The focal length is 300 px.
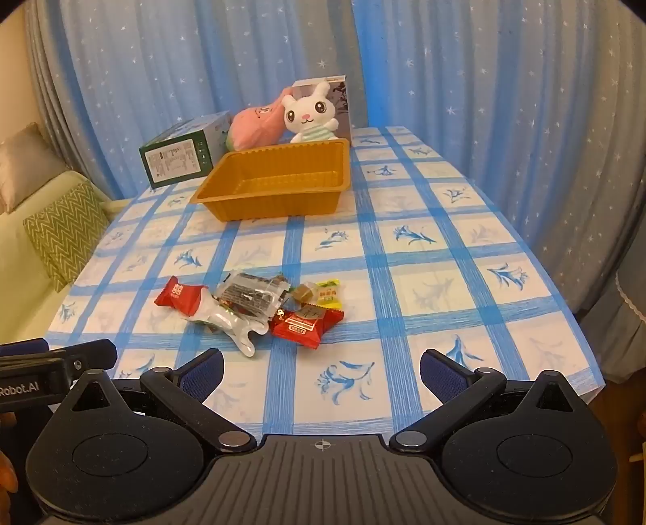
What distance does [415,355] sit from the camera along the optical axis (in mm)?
294

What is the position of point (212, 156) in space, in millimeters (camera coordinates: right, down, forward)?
(-287, -322, 708)

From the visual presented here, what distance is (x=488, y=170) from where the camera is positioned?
87.1cm

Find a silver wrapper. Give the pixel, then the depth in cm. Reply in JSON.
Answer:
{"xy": [252, 294], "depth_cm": 33.4}

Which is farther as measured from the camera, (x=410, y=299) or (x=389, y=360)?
(x=410, y=299)

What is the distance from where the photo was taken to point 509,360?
26.6 cm

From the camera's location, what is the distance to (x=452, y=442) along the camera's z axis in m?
0.053

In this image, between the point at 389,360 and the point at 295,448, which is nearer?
the point at 295,448

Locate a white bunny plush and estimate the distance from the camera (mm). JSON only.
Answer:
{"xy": [308, 117], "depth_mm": 632}

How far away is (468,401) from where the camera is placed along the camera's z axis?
6.8 centimetres

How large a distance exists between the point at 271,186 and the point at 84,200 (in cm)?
112.1

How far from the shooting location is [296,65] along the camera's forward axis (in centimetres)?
82.4

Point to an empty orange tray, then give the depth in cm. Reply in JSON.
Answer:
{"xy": [279, 204], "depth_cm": 49.3}

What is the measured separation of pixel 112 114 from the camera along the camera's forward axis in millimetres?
1020

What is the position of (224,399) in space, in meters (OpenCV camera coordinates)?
(-0.101, 0.124, 0.283)

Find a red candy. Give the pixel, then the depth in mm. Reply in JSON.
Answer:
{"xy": [305, 325], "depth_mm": 300}

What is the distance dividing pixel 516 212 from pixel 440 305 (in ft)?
3.083

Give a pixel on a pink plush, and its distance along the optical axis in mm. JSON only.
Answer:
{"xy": [256, 127], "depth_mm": 713}

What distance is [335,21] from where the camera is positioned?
0.647m

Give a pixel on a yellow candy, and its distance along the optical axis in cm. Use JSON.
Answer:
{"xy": [328, 293], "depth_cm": 35.9}

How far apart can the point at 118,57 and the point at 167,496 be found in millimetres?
1519

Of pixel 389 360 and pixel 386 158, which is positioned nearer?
pixel 389 360

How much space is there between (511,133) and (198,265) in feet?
3.327
